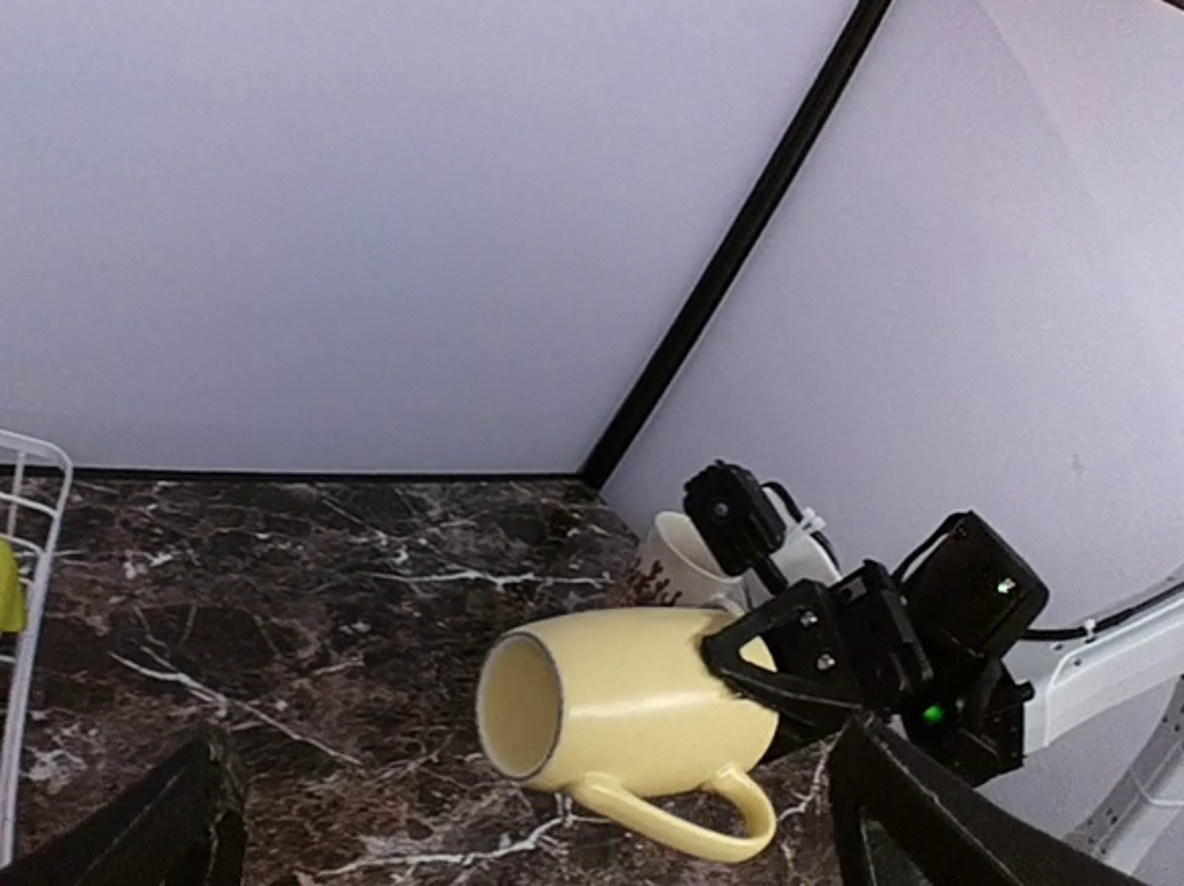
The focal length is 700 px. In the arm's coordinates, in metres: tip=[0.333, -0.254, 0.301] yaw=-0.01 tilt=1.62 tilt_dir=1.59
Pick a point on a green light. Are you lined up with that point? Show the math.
Green light: at (934, 713)
Going straight down, the gripper lands: below the image
Offset right in the image ≈ 0.284 m
Offset up in the image ≈ 0.168 m
Image right, in the arm's axes = (cos(yaw), sin(yaw)) = (cos(-0.01), sin(-0.01)) = (1.000, -0.010)
Image up, in the arm's axes = (-sin(yaw), cos(yaw)) = (0.010, 1.000)
Move = offset right × image right + offset up × image up = 0.284 × (1.000, -0.010) + 0.168 × (0.010, 1.000) = (0.286, 0.165) m
Goal = tip + move = (0.333, -0.254) + (0.286, 0.165) = (0.619, -0.089) m
Distance to move = √(0.286² + 0.165²) = 0.330 m
Lined up (within 0.02 m)? 0.330 ≥ 0.02, so no
